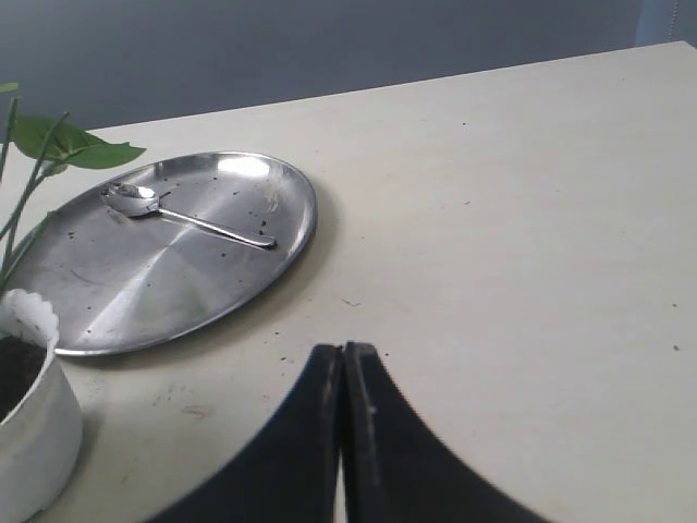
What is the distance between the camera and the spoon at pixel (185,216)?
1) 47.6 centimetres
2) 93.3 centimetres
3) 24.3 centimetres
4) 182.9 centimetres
1)

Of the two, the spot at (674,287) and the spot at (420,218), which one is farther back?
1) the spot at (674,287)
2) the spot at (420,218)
2)

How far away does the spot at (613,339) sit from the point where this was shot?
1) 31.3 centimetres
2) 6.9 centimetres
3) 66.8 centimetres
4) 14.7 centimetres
1)

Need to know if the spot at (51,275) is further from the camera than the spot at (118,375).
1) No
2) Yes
2)

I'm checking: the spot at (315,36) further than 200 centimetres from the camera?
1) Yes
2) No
2)

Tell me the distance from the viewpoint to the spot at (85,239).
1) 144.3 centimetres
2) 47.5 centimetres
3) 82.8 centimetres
2)

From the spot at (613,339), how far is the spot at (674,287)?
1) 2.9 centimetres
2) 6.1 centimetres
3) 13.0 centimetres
2)

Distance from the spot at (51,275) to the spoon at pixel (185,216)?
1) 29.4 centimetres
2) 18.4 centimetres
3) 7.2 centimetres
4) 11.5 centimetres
4)

